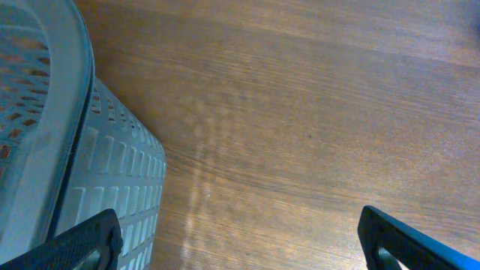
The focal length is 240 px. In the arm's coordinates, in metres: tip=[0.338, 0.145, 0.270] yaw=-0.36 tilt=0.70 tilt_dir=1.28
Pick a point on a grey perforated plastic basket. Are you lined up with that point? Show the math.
Grey perforated plastic basket: at (84, 165)
Going straight down, the gripper lands at: (250, 202)
Error right in the image ≈ -0.098 m
Error up in the image ≈ 0.026 m
Image right, in the arm's axes = (cos(yaw), sin(yaw)) = (cos(-0.36), sin(-0.36)) = (0.936, -0.352)
Image up, in the arm's axes = (-sin(yaw), cos(yaw)) = (0.352, 0.936)
Move = error right · image right + error up · image up = -0.098 · (0.936, -0.352) + 0.026 · (0.352, 0.936) = (-0.083, 0.059) m
Target = tip + move = (0.338, 0.145) + (-0.083, 0.059) = (0.255, 0.204) m
Distance to move = √((-0.083)² + 0.059²) = 0.102 m
Lined up (within 0.02 m)? 0.102 ≥ 0.02, so no
